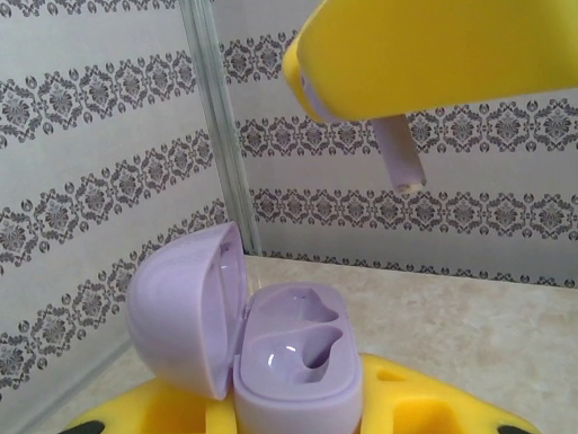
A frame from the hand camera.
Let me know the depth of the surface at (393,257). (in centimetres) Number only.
76.8
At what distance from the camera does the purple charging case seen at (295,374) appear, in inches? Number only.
2.8
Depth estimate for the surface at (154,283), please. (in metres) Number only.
0.065
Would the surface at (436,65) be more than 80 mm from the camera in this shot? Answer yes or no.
no
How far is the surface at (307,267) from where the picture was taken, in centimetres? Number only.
75.0
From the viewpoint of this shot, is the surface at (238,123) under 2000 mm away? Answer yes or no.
yes
